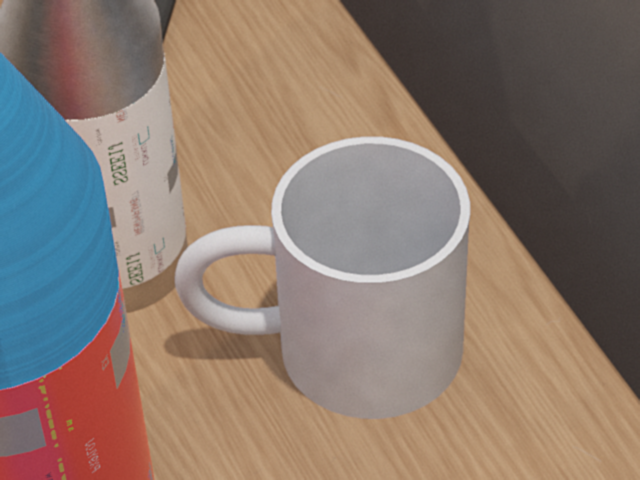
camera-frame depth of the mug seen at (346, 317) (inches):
25
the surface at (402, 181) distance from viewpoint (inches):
27
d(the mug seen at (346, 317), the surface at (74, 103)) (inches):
5
